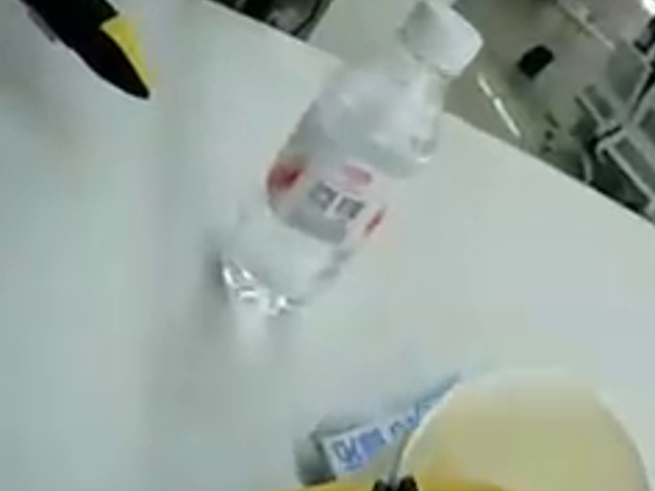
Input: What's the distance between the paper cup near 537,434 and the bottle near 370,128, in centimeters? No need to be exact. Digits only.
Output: 14
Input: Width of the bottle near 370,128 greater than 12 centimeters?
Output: No
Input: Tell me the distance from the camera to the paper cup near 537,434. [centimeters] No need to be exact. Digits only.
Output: 14
